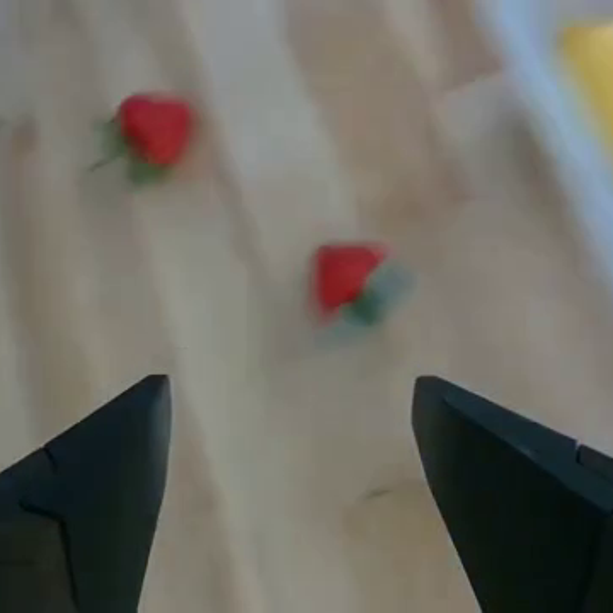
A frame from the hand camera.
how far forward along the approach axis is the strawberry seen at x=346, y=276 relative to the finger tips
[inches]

4 inches

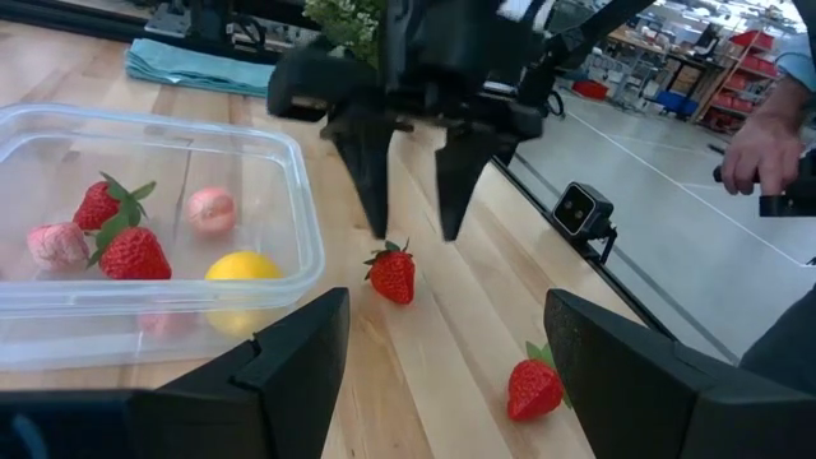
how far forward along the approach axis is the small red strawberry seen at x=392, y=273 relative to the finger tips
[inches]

6 inches

